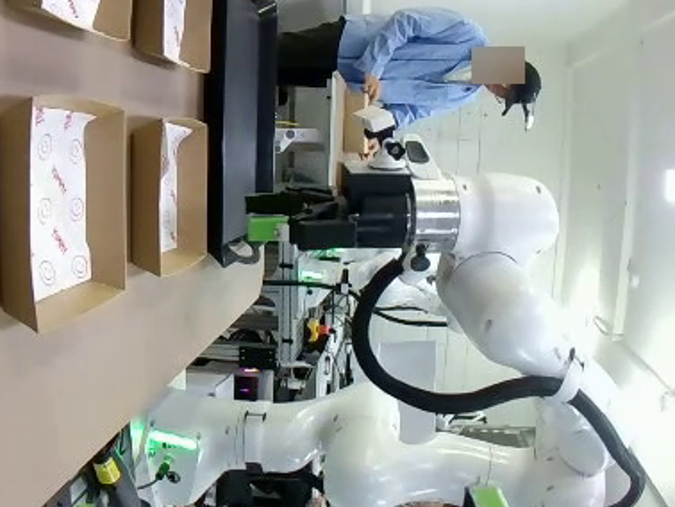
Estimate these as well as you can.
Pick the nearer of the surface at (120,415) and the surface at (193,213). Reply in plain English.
The closer one is the surface at (120,415).
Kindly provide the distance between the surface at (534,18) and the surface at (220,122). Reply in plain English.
Looks like 4209 mm.
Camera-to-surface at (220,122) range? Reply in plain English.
746 mm or so.
